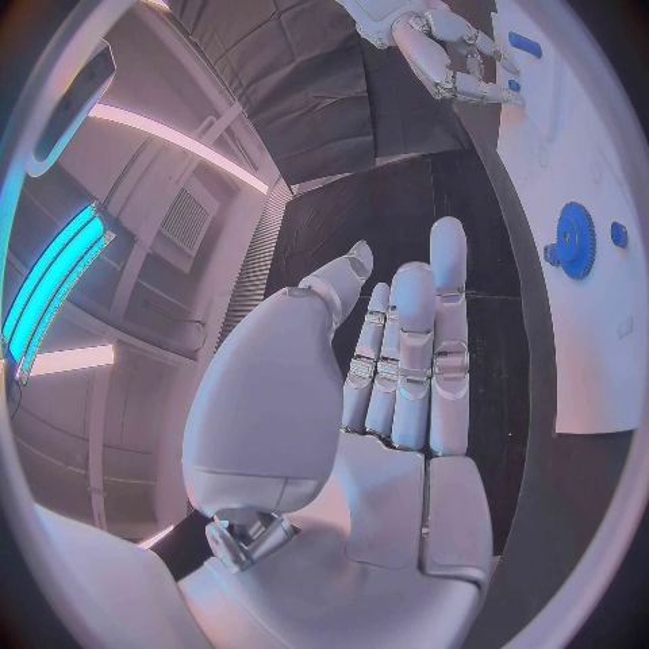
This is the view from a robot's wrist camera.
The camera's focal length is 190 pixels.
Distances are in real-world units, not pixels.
Straight-line distance, the spot at x=184, y=225 to the spot at x=292, y=235: 1191 millimetres.
The depth offset of the spot at x=184, y=225 relative to the spot at x=442, y=150 is 531 millimetres.
As the crow flies, the spot at x=442, y=150 to the spot at x=179, y=276 is 2295 millimetres.
The estimated depth of the spot at x=331, y=139 from the camera is 943 millimetres.
The distance from the camera to the spot at x=179, y=276 is 1414 millimetres.
